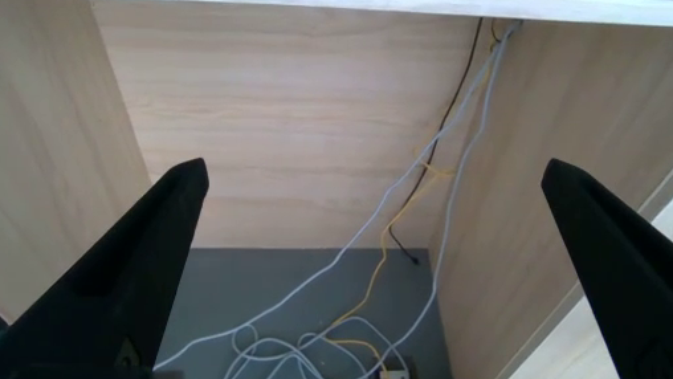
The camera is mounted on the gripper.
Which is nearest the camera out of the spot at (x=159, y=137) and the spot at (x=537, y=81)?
spot at (x=537, y=81)
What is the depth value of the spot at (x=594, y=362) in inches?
28.7
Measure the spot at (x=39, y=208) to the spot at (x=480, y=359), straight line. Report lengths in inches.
32.4
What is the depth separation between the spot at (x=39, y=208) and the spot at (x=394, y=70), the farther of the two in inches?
8.9
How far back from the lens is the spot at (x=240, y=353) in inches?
41.9
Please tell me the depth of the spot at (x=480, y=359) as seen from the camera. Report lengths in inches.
35.4
